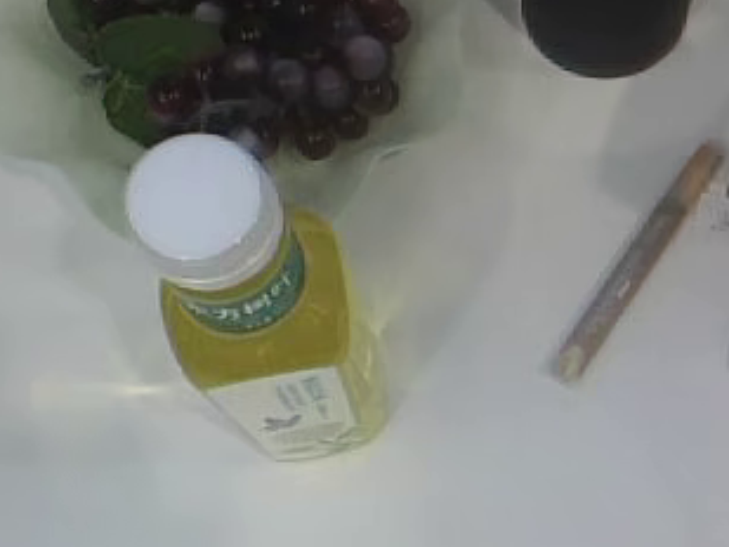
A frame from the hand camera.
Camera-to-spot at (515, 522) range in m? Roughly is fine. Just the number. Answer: 0.48
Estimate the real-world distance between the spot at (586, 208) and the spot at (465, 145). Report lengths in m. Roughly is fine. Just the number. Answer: 0.06
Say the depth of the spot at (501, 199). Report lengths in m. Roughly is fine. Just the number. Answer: 0.53
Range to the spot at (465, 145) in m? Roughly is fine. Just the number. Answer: 0.54
